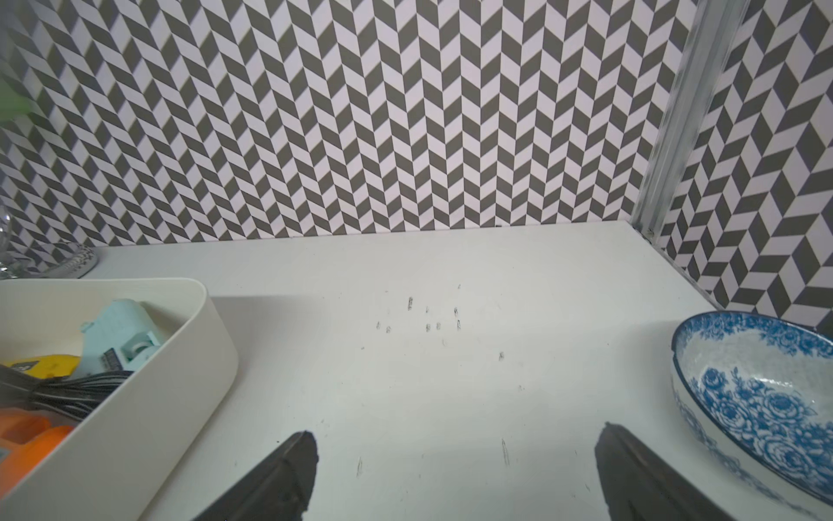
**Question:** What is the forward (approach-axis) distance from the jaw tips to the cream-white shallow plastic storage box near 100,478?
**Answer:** approximately 1.1 in

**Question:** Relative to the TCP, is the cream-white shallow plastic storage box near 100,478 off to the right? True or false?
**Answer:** false

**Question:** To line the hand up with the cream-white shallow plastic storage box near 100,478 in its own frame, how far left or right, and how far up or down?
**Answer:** left: 6.9 in / down: 2.9 in

